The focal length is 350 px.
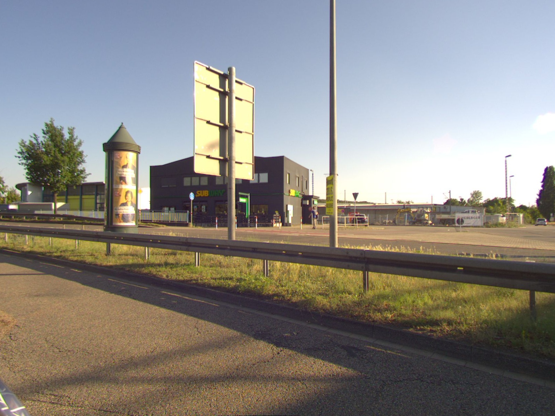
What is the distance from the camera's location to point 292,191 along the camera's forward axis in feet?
129

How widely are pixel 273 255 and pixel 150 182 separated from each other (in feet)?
133

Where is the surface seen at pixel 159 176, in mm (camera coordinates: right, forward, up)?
(-14770, 42648, 3842)

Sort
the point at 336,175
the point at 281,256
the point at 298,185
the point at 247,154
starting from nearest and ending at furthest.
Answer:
the point at 281,256
the point at 336,175
the point at 247,154
the point at 298,185

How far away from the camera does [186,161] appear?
136 ft

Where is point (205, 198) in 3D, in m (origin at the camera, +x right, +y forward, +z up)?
(-8.42, 40.14, 1.06)

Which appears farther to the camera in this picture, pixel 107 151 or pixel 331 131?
pixel 107 151

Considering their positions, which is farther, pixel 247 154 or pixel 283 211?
pixel 283 211

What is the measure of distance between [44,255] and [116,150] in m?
6.70

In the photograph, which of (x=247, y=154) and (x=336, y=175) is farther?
(x=247, y=154)

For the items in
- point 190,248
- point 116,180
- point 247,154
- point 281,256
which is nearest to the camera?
point 281,256

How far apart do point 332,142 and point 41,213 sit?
139 ft

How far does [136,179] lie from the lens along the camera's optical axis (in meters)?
16.4

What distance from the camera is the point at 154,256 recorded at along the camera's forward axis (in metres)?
9.41

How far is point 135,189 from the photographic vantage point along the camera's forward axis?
54.0ft

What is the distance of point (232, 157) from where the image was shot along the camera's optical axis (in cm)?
1010

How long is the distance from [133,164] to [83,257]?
751 centimetres

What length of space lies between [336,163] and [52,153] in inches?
1356

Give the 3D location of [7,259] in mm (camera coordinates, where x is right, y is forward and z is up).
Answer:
(-8568, 10644, -1586)

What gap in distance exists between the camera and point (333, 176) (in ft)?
26.4

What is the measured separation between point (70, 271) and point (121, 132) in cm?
969

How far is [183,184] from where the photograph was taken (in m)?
41.5

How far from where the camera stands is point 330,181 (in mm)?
8250
